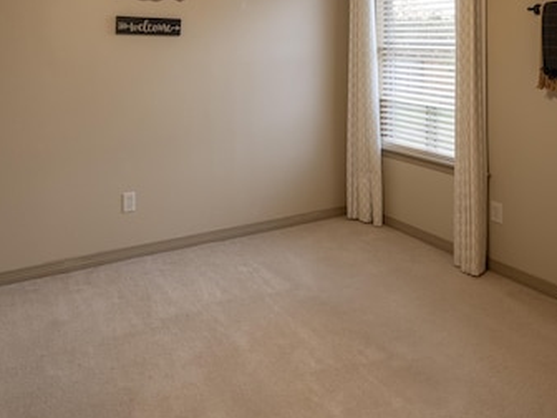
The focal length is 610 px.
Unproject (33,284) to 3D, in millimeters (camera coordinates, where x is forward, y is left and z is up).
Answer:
(3718, 1517, -466)

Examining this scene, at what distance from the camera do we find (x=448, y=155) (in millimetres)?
4380

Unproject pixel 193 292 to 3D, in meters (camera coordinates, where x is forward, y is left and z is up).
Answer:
(3.66, 0.52, -0.50)

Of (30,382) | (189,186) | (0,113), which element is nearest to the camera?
(30,382)

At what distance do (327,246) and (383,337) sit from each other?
142cm

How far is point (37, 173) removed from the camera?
3692mm

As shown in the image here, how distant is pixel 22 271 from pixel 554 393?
298 centimetres

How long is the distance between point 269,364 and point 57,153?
1925mm

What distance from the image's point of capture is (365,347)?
304 centimetres

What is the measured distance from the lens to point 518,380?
2773 millimetres

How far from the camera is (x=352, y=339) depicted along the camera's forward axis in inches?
123

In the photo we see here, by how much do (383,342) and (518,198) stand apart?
1.41m

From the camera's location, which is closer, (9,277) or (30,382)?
(30,382)

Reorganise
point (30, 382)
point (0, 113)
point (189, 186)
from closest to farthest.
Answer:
point (30, 382)
point (0, 113)
point (189, 186)

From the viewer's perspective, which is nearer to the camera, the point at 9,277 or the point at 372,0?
the point at 9,277

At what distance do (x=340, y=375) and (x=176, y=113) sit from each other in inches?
87.1

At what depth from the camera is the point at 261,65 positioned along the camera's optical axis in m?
4.53

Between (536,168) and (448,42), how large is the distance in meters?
1.09

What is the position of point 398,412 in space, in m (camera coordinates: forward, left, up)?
(2.52, -0.47, -0.81)

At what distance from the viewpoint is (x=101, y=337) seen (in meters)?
3.09

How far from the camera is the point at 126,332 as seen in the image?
3.14 meters

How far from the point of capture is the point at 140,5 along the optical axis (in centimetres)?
389

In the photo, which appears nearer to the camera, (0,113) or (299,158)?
(0,113)
